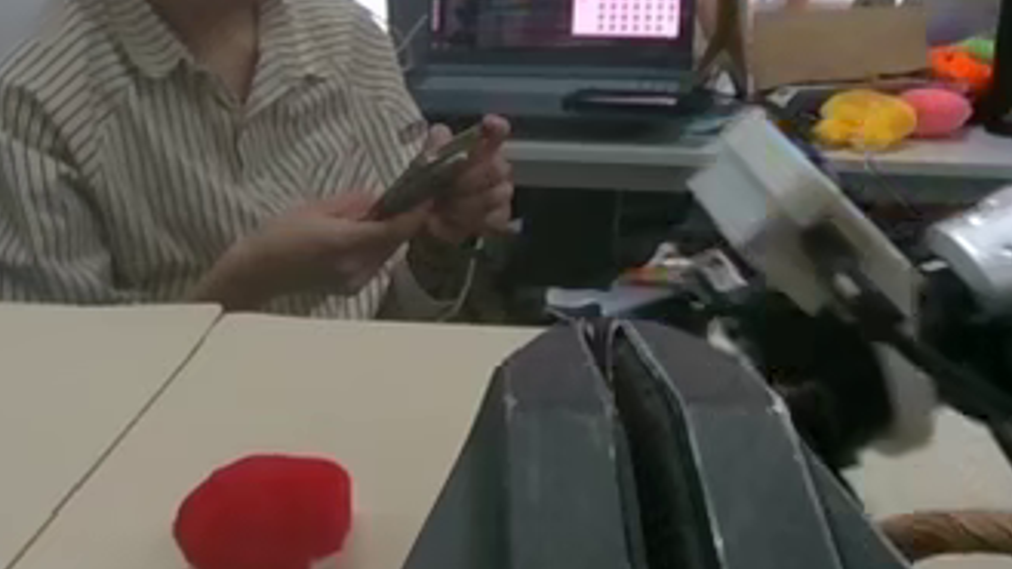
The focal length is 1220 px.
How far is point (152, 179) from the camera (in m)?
1.001
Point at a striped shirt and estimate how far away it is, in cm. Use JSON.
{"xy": [118, 167], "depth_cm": 99.3}
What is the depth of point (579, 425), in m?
0.075
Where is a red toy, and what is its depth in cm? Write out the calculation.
Pixel: (269, 515)
Edges: (173, 524), (349, 524)
Apparent size = 349 − 173 = 176 px
Actual size ≈ 7.0 cm
Distance from the camera = focal length × actual size ÷ apparent size = 1220 × 7.0 ÷ 176 = 48.5 cm
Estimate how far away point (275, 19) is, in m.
1.076
